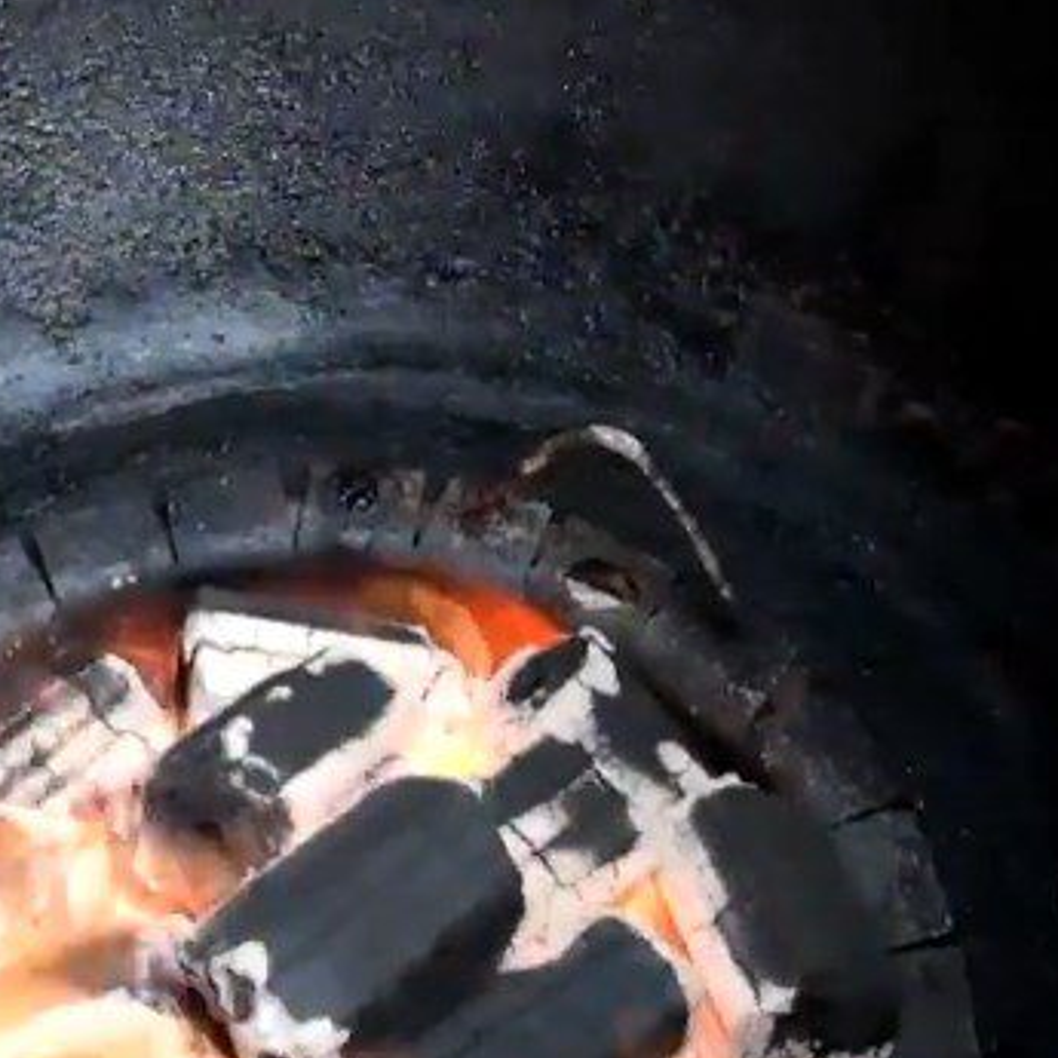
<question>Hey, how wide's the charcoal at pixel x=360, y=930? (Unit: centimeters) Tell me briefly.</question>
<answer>Looks like 5.0cm.</answer>
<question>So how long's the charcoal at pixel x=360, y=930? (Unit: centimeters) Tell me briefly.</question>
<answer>That's around 7.8cm.</answer>
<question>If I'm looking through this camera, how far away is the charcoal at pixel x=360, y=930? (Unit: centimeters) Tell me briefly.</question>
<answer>100.9cm or so.</answer>
